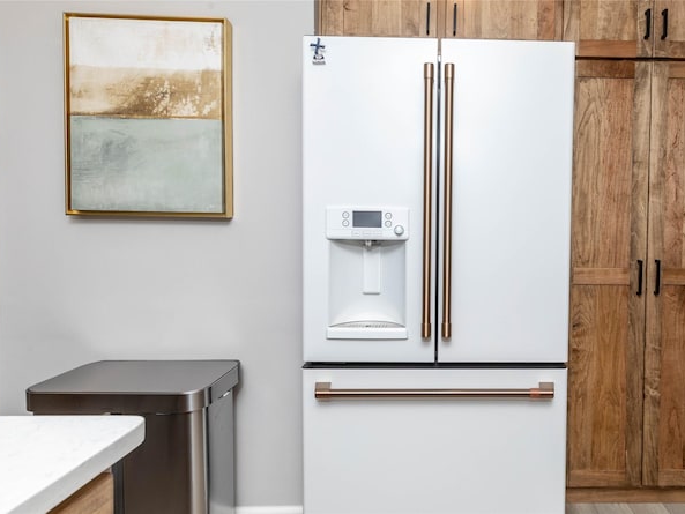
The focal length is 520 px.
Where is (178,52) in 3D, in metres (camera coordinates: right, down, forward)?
(-0.60, -0.75, 1.91)

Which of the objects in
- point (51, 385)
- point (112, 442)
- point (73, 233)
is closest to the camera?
point (112, 442)

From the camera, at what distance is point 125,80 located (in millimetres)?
1898

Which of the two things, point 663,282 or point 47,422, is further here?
point 663,282

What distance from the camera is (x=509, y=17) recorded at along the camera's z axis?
2006 mm

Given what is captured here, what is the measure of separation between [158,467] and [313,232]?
0.85 metres

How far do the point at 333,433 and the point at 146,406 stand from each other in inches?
22.7

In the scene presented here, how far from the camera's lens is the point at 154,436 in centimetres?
157

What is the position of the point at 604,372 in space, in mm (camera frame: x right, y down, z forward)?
(1056, 465, 2097)

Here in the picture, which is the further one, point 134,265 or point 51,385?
point 134,265

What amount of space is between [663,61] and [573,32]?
0.38 m

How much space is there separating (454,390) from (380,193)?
2.17ft

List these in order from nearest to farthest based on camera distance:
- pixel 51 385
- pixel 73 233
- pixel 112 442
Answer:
pixel 112 442, pixel 51 385, pixel 73 233

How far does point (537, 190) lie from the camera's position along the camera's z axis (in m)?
1.64

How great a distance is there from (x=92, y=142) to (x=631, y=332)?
221 cm

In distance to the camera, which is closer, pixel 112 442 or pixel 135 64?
pixel 112 442

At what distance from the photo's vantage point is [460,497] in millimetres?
1645

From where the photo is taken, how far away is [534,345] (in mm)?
1653

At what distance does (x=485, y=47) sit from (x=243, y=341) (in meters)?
1.33

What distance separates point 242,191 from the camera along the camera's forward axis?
1.99 meters

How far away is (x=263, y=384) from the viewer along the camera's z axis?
2.01 meters

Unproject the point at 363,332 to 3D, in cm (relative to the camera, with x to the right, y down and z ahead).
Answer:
(7, 24, 163)

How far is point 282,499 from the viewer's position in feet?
6.67
